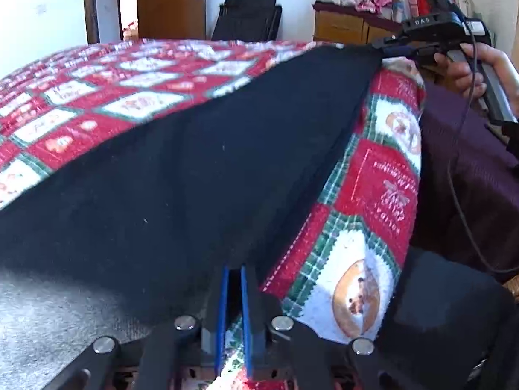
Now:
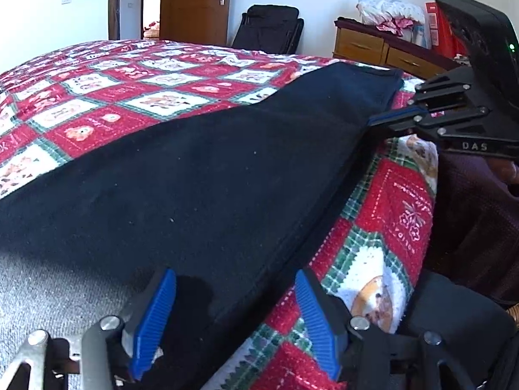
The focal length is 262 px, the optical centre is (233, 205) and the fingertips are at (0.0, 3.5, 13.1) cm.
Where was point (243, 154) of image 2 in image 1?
[218, 150]
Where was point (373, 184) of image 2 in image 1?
[351, 166]
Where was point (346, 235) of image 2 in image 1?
[324, 220]
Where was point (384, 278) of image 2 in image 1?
[367, 261]
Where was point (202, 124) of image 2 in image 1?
[174, 122]
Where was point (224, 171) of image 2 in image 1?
[197, 168]
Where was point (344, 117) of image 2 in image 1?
[320, 103]
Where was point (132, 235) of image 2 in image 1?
[109, 239]
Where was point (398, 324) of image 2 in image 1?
[387, 306]
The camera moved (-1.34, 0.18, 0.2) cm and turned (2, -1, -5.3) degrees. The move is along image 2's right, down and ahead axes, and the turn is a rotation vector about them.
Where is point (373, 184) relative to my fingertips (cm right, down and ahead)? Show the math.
Match in image 1: (351, 166)
Lens distortion: too large to triangulate
Depth ≈ 19.6 cm
Right of the camera ≈ 11.7 cm
Down from the camera ≈ -1.7 cm
Offset = (right, down, depth) − fingertips = (11.7, -1.7, 19.6) − (0.0, 3.5, 13.1) = (11.7, -5.2, 6.5) cm
Would closing now pinch that exact spot? no
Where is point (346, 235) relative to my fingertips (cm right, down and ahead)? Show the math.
Match in image 1: (324, 220)
Lens distortion: too large to triangulate
Depth ≈ 16.8 cm
Right of the camera ≈ 7.8 cm
Down from the camera ≈ 2.1 cm
Offset = (right, down, depth) − fingertips = (7.8, 2.1, 16.8) − (0.0, 3.5, 13.1) = (7.8, -1.4, 3.7) cm
Would closing now pinch that exact spot? no
